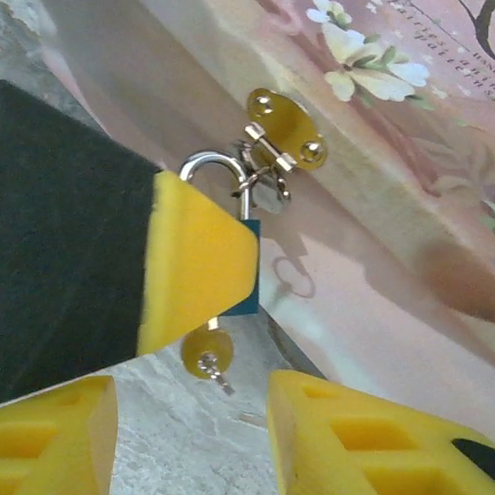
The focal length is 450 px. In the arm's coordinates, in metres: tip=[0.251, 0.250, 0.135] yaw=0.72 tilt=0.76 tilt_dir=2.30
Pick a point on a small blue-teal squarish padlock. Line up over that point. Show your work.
Small blue-teal squarish padlock: pixel (248, 307)
Going straight down, the gripper lands at: (196, 383)
Gap right in the picture ≈ 0.014 m
Gap up in the picture ≈ 0.019 m
Picture right, in the arm's axes = (cos(yaw), sin(yaw)) = (cos(0.72), sin(0.72)) = (0.752, 0.659)
Picture up, in the arm's axes = (-sin(yaw), cos(yaw)) = (-0.659, 0.752)
Move = gap right × picture right + gap up × picture up = 0.014 × (0.752, 0.659) + 0.019 × (-0.659, 0.752) = (-0.002, 0.024) m
Goal = tip + move = (0.251, 0.250) + (-0.002, 0.024) = (0.249, 0.274) m
Distance to move = √((-0.002)² + 0.024²) = 0.024 m
Lined up before moving (within 0.02 m)? 0.024 ≥ 0.02, so no
